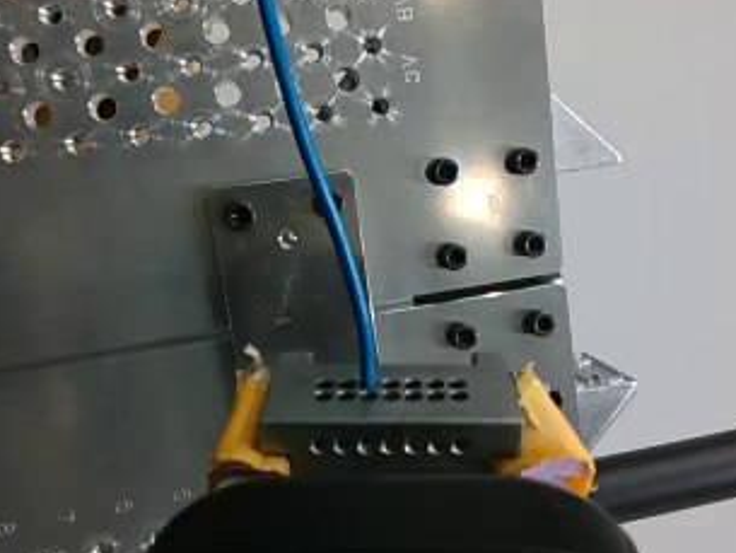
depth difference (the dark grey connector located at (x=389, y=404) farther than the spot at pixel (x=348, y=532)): 4cm.
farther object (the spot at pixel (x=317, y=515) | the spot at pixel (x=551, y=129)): The spot at pixel (x=551, y=129).
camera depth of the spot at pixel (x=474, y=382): 13cm.
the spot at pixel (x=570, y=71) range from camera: 29cm.
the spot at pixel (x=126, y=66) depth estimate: 24cm.
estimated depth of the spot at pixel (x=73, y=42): 23cm.
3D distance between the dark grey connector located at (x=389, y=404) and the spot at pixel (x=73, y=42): 18cm.
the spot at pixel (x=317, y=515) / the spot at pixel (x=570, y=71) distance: 25cm.
